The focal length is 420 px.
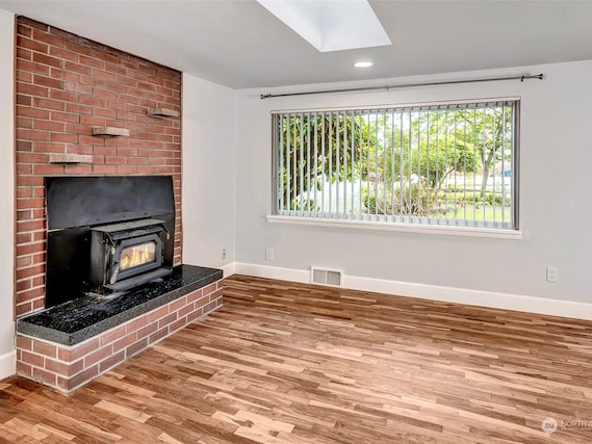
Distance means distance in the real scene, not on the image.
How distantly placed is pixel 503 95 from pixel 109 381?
390 centimetres

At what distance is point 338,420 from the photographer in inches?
85.7

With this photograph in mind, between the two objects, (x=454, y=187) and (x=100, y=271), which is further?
(x=454, y=187)

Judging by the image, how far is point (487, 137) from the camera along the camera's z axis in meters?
3.98

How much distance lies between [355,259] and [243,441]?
2804 mm

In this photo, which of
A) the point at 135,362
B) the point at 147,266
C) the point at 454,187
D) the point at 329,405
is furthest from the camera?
the point at 454,187

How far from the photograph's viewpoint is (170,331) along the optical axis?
3.24m

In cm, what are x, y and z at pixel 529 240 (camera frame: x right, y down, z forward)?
(212, 17, 390)

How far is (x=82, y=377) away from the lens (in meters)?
2.47

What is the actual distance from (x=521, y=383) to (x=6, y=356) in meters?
3.15

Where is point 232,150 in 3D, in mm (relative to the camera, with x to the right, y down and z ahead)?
(-753, -851, 4983)

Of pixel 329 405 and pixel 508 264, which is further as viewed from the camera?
pixel 508 264

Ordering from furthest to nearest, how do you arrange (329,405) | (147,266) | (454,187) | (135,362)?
1. (454,187)
2. (147,266)
3. (135,362)
4. (329,405)

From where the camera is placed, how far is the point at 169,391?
7.94 feet

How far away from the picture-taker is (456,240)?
164 inches

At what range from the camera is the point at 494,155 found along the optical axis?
396cm

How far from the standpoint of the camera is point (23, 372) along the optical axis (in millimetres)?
2557

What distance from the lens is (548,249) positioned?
385 cm

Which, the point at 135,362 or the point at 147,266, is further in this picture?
the point at 147,266

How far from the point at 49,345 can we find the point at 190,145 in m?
2.38

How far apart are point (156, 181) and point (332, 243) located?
77.8 inches

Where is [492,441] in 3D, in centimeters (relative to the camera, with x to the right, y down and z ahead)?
(93, 104, 203)

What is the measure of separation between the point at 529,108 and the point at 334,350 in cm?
275
